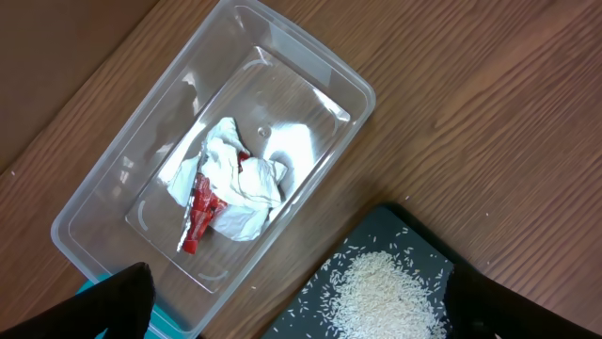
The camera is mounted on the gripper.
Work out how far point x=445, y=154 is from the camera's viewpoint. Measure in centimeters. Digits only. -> 37.3
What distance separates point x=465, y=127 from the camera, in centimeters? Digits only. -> 37.1
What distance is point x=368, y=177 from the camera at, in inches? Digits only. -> 15.0
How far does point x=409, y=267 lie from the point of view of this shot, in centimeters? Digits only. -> 36.8
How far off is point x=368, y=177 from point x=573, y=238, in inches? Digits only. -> 9.9
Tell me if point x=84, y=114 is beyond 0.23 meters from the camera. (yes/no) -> yes
